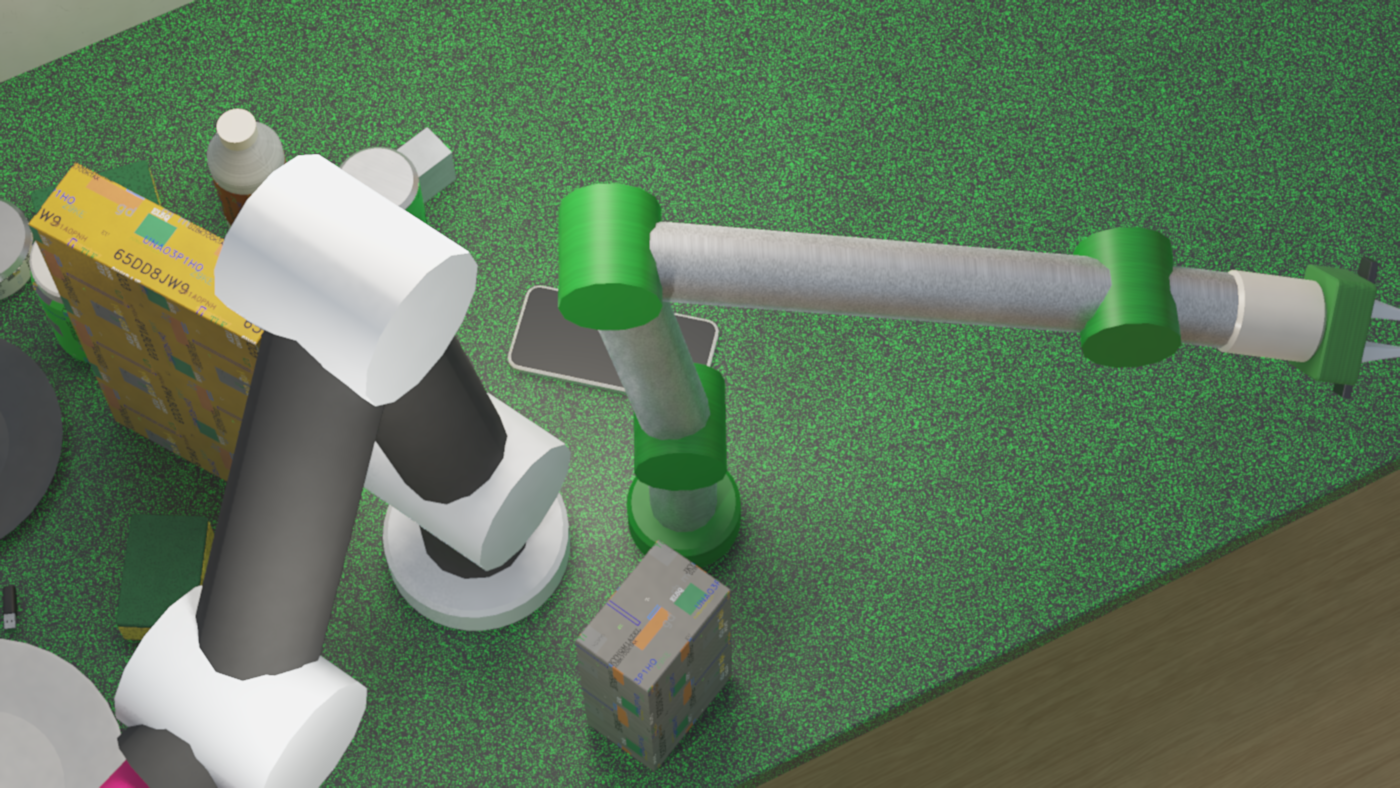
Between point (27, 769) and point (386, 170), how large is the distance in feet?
1.743

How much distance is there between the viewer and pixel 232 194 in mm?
2357

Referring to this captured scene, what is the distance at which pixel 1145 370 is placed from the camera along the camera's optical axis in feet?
7.762

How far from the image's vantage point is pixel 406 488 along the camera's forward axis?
2.133m

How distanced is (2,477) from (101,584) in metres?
0.123

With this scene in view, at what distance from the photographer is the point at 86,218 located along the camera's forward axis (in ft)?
6.799

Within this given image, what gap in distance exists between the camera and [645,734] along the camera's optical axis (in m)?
2.159

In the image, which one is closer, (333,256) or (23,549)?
(333,256)

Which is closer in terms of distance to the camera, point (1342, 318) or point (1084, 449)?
point (1342, 318)

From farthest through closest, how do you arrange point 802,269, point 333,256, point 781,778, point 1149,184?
point 781,778 → point 1149,184 → point 802,269 → point 333,256

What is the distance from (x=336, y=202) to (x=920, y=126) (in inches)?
31.77

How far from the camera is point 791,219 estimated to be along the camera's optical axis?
243.1 cm

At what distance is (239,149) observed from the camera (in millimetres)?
2320

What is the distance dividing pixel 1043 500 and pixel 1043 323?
1.185 feet

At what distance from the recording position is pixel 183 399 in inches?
87.29

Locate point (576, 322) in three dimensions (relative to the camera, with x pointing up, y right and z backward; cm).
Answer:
(4.6, -8.0, -193.3)

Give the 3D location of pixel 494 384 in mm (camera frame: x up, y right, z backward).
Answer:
(8, -164, -2369)
